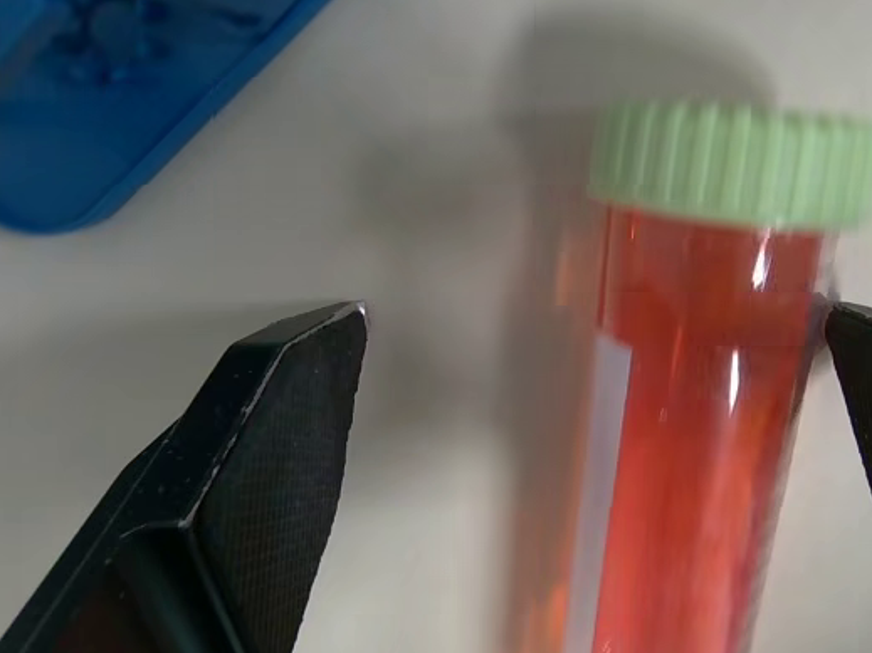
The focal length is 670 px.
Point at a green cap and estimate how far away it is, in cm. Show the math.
Pixel: (691, 160)
Edges: (730, 222), (741, 110)
Size in pixels = √((741 - 730)² + (222 - 110)²) = 113 px
Actual size ≈ 1.3 cm
Distance = focal length · actual size / size in pixels = 670 · 1.3 / 113 = 7.7 cm
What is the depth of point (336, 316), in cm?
9.3
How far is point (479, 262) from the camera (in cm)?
10.3
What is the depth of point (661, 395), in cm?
8.8
